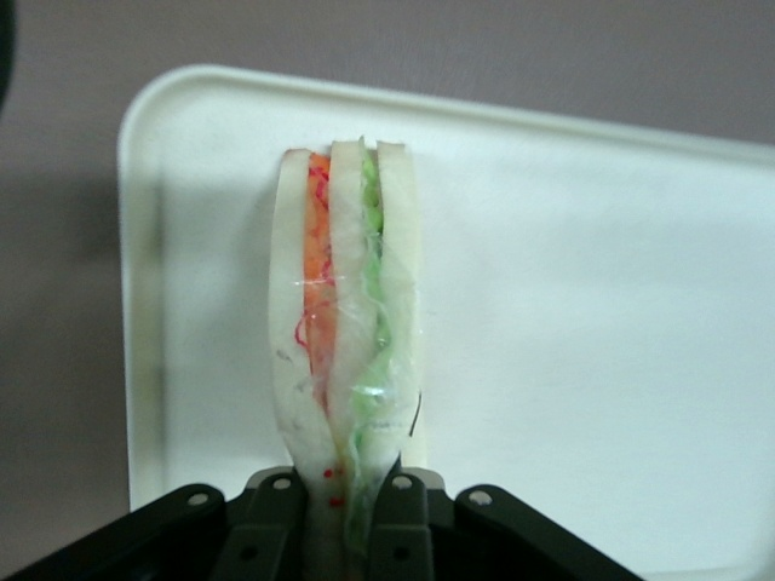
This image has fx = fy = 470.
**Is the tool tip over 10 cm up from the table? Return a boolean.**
False.

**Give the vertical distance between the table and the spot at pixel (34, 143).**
0.0 cm.

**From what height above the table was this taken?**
20.8 cm.

